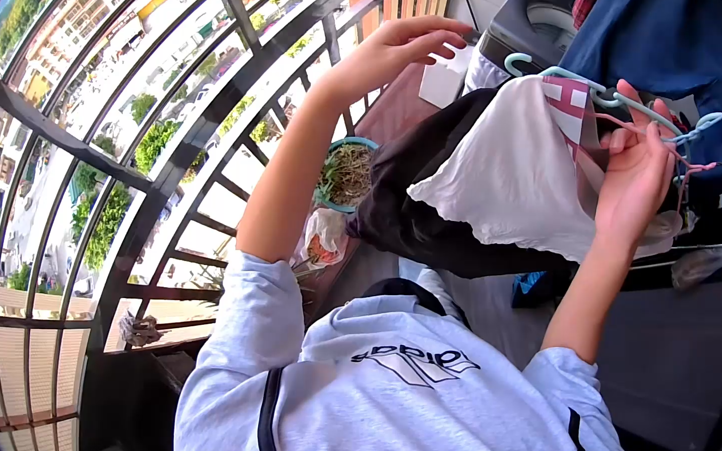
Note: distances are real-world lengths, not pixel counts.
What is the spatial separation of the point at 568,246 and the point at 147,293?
1.009 m

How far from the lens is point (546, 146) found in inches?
9.78

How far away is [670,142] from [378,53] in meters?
0.306

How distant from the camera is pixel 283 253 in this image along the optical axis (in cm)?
37.1

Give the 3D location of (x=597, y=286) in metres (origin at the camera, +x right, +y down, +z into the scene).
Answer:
(0.246, 0.070, 0.253)

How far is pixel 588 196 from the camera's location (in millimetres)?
269

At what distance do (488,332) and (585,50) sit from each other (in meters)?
1.441

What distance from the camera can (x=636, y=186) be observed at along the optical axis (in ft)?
0.600

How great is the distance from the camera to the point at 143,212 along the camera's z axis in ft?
1.930

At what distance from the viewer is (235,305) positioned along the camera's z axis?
0.296 meters

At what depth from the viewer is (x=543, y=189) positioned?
1.023 ft

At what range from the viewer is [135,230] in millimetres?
596

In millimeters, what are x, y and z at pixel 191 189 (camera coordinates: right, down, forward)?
(-449, -84, 720)

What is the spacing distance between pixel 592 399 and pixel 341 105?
433 millimetres

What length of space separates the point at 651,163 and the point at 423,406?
291mm

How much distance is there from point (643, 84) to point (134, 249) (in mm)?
1030

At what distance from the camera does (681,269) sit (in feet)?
2.310

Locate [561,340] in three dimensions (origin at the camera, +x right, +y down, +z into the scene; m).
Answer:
(0.254, 0.157, 0.322)
